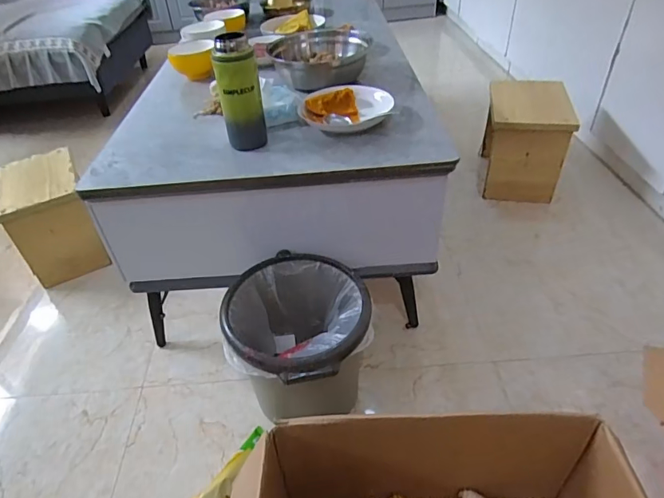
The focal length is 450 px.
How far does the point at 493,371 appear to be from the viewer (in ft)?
3.389

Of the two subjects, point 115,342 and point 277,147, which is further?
point 115,342

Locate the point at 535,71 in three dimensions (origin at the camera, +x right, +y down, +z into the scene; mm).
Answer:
(846, -744, 1961)

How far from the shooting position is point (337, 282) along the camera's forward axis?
902mm

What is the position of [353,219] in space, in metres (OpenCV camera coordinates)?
(0.053, -0.075, 1.144)

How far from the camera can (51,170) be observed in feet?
4.192

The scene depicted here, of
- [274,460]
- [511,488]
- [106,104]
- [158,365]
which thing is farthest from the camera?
[106,104]

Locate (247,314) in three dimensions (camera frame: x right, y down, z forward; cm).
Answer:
(-16.4, 12.6, 87.0)

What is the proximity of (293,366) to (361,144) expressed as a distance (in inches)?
17.12

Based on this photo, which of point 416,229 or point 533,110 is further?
point 533,110

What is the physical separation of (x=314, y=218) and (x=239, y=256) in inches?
8.36

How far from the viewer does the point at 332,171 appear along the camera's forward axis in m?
0.815

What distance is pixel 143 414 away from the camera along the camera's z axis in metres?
0.975

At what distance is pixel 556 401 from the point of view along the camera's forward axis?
37.83 inches

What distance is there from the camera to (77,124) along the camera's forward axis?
84.29 inches

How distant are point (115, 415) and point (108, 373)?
0.445 ft

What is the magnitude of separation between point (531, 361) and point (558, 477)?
1.249 feet

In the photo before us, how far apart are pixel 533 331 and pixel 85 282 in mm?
1227

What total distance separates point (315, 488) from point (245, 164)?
22.76 inches

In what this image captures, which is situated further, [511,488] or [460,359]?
[460,359]

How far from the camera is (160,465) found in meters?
0.892

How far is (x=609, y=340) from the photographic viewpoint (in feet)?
3.557

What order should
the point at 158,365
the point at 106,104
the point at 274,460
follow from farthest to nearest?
the point at 106,104
the point at 158,365
the point at 274,460
